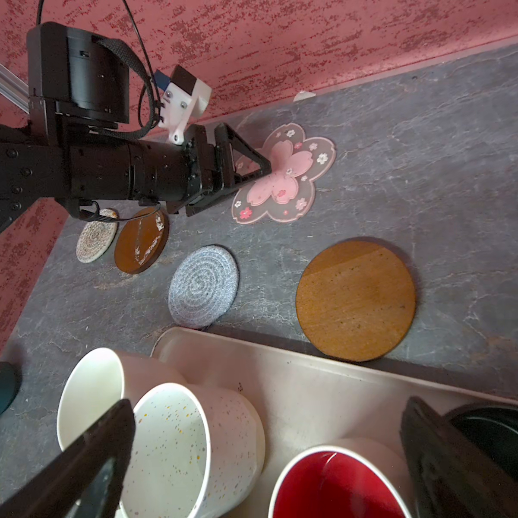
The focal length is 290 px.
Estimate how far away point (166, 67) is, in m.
0.480
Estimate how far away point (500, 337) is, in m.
0.219
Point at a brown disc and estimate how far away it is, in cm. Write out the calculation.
Pixel: (355, 301)
Opposite edges: (334, 357), (378, 244)
Size in pixels = sqrt((378 - 334)**2 + (357 - 244)**2) = 121 px
Actual size ~ 10.8 cm
Distance from the camera = focal length * actual size / size in pixels = 290 * 10.8 / 121 = 25.9 cm
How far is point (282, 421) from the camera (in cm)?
26.8
